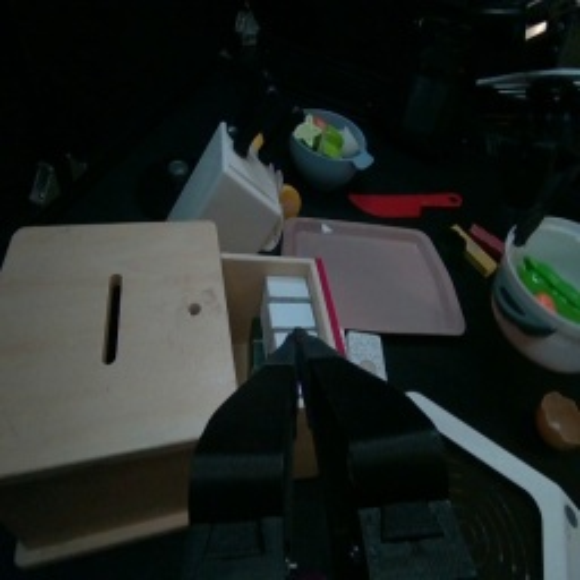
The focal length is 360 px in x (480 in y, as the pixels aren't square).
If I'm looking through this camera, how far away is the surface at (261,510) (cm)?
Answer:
Roughly 6 cm.
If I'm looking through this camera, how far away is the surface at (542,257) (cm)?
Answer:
Roughly 45 cm.
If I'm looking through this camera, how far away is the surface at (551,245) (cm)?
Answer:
Roughly 45 cm.
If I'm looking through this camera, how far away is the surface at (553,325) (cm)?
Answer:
Roughly 36 cm.
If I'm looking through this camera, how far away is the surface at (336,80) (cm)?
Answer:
Roughly 86 cm.
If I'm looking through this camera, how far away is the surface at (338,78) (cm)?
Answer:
Roughly 86 cm.
